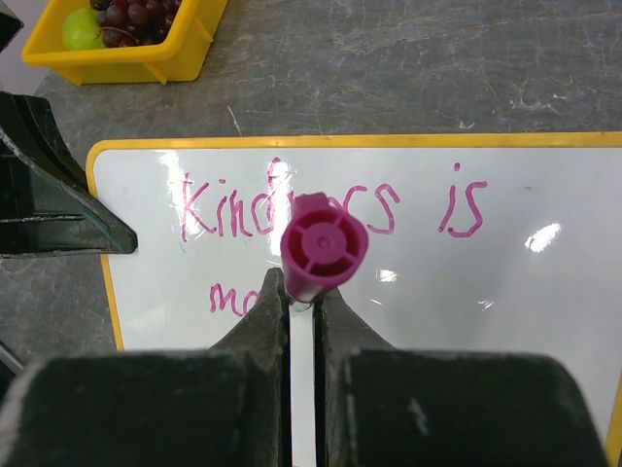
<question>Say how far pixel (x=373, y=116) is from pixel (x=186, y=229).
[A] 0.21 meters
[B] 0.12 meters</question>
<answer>A</answer>
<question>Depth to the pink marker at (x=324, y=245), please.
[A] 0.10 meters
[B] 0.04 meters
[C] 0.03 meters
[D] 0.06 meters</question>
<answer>D</answer>
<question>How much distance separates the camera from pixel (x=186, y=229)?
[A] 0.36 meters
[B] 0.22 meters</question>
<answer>B</answer>
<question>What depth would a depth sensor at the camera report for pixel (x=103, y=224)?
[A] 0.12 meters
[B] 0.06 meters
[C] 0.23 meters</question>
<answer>C</answer>
